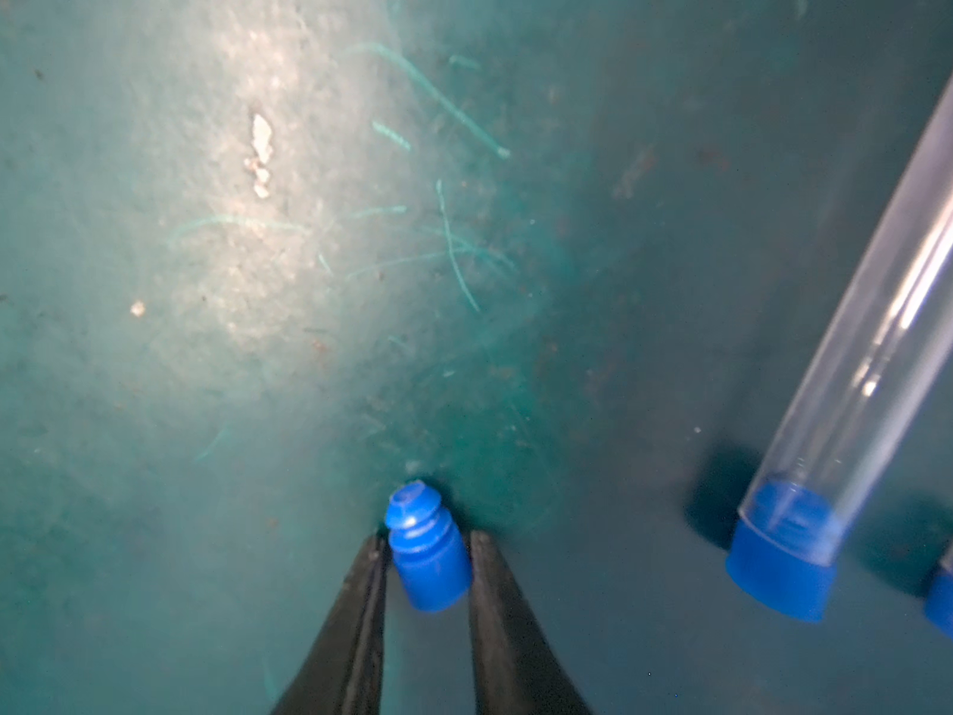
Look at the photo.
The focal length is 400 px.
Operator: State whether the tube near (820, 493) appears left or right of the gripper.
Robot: The tube near (820, 493)? right.
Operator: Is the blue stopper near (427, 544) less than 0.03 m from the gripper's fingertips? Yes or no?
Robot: yes
